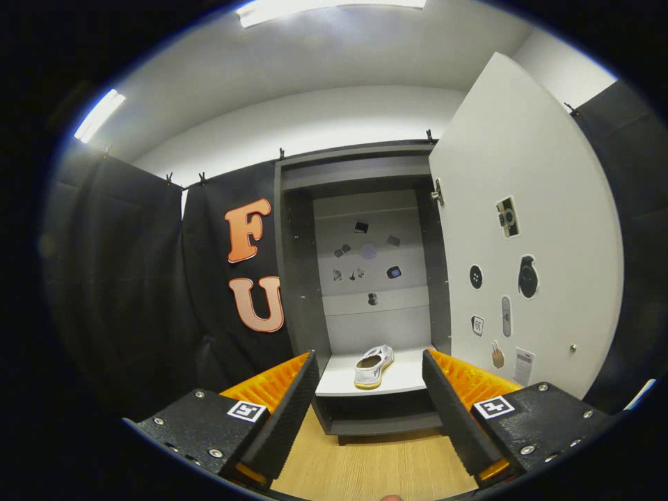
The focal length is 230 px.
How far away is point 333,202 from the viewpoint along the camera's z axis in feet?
2.517

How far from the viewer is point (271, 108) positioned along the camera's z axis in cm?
127.0

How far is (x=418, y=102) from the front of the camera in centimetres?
112.0

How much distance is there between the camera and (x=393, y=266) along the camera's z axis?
2.330ft

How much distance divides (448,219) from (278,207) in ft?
1.145

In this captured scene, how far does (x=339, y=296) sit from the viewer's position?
723 millimetres

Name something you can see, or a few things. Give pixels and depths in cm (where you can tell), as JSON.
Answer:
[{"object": "light wood-grain floor", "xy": [372, 466]}, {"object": "small stickers", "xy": [359, 274], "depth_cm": 72.5}, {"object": "smooth white shelf", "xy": [400, 376], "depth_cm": 47.1}]

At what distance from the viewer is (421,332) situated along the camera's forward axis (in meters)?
0.662

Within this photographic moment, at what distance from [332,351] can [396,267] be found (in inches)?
15.32

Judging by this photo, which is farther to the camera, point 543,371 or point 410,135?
point 410,135

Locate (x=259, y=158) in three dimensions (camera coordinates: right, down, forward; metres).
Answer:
(-0.421, -0.569, 1.105)

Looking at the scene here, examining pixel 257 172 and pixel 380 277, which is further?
pixel 257 172

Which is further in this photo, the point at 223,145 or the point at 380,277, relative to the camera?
the point at 223,145

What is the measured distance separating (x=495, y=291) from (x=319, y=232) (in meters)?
0.594

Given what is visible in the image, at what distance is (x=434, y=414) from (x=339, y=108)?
1.752 m

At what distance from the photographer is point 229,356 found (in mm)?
890

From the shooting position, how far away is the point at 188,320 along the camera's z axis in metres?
0.893

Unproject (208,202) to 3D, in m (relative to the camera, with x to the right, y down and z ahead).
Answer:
(-0.642, -0.275, 1.004)
